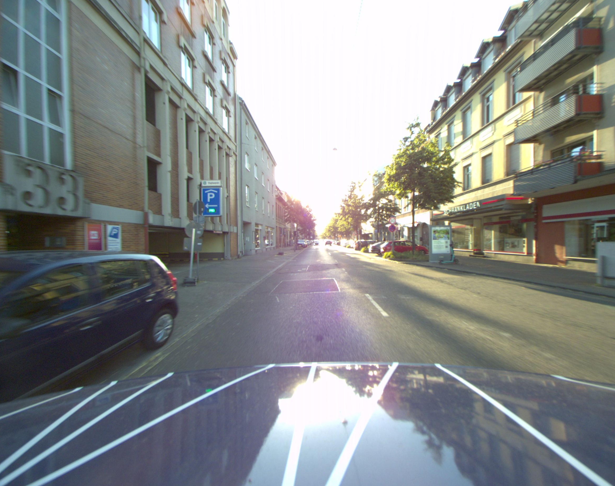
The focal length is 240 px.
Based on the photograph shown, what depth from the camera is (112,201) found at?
796 cm

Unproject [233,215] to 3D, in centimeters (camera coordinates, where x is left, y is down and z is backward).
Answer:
(573, -217, -1901)

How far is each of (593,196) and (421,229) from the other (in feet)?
59.9

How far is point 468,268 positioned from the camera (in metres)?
12.6

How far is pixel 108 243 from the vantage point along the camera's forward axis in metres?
7.76

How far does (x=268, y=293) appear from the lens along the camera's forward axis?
813cm

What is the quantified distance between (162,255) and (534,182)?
76.0ft

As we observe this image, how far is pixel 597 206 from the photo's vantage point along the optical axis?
393 inches

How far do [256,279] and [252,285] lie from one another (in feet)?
4.76

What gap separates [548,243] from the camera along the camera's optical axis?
40.5ft

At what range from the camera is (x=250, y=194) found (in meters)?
23.4

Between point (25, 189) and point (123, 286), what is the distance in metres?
3.95

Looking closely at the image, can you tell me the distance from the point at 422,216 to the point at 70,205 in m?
29.3

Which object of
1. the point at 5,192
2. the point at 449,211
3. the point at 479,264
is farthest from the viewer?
the point at 449,211

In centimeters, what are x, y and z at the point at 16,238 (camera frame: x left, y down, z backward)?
(760, -12, -654)

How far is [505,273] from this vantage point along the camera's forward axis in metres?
10.7

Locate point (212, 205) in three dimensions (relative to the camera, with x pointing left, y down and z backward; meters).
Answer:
(5.11, -2.01, -13.12)

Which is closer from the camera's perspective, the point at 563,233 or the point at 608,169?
the point at 608,169

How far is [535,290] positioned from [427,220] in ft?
66.7

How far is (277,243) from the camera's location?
1571 inches

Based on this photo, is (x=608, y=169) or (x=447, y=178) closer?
(x=608, y=169)

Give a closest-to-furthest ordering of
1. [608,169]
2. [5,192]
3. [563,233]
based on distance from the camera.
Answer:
1. [5,192]
2. [608,169]
3. [563,233]

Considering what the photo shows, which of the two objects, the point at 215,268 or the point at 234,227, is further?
the point at 234,227
